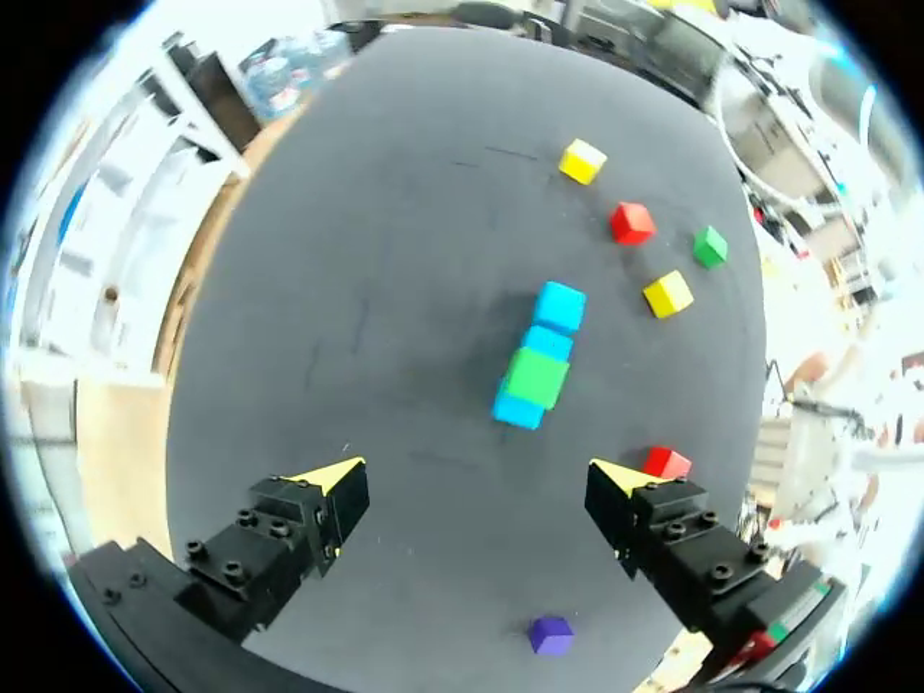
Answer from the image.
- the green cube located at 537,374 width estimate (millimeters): 34
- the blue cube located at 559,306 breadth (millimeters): 35
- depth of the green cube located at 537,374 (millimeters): 180
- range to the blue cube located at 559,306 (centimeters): 22
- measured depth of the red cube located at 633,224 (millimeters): 233
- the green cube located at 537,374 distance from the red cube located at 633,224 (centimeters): 18
